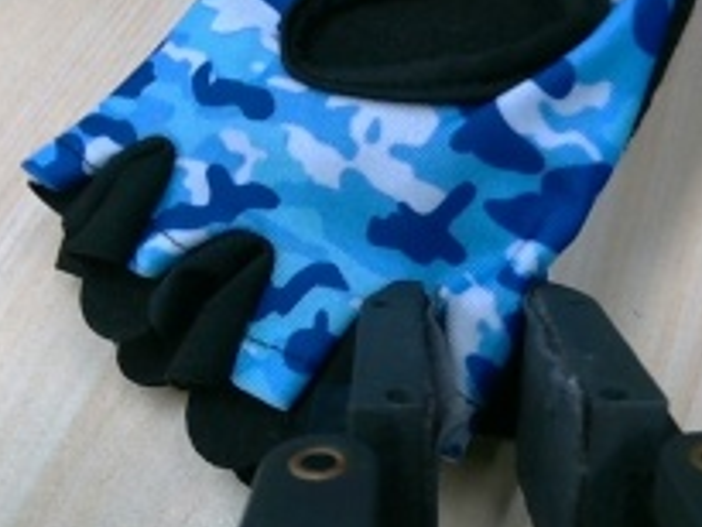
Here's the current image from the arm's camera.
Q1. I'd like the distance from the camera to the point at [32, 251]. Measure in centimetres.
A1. About 14.8 centimetres from the camera.

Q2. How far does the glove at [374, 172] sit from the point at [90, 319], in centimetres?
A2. ~5.6 centimetres

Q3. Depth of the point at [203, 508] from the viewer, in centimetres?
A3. The camera is 11.7 centimetres from the point at [203, 508].

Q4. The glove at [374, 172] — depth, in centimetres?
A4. 11.7 centimetres or so.

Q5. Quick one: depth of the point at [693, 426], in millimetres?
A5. The point at [693, 426] sits about 108 millimetres away.

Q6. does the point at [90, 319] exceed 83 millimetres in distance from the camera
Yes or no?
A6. Yes

